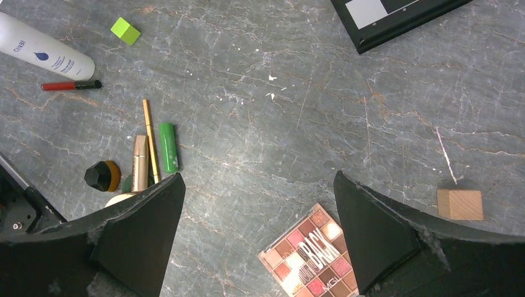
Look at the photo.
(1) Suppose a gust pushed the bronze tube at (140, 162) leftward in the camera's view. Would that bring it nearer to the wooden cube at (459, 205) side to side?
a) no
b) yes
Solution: a)
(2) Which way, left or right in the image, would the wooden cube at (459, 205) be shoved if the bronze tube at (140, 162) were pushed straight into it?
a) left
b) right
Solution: b)
